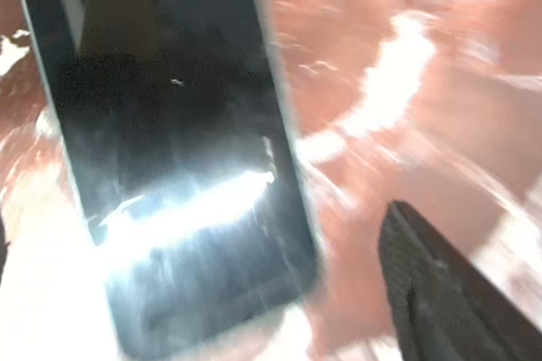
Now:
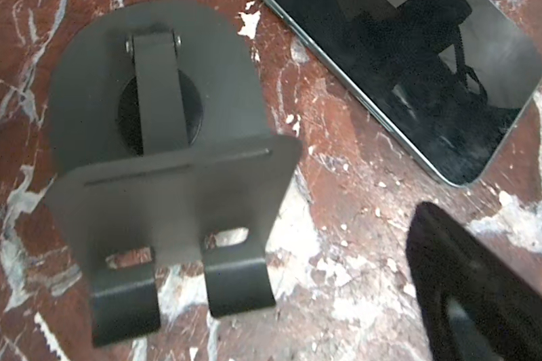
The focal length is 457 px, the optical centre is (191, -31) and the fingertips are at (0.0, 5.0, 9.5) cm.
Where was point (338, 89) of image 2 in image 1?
[67, 187]
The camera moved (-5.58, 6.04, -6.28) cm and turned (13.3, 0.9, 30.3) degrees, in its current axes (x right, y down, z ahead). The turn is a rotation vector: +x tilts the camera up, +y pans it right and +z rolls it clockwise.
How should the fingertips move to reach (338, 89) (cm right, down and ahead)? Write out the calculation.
In image 1: (67, 187)
Lens distortion: small
Without the rotation = (67, 187) rotated by (-13.3, -0.9, -30.3) degrees = (218, 376)
Shift in y = 376 − 89 = 287 px
Pixels from centre = 376 − (-31) = 407 px
Depth = (focal length × move down − pixels from centre × move ahead) / shift = (457 × 6.04 − 407 × (-6.28)) / 287 = (2760.28 − (-2555.96)) / 287 = 5316.24 / 287 = 18.5 cm
Right of the camera ≈ 6.0 cm
Down from the camera ≈ 4.5 cm
Offset = (right, down, depth) − fingertips = (6.0, 4.5, 18.5) − (0.0, 5.0, 9.5) = (6.0, -0.5, 9.0) cm
Between the fingers? no
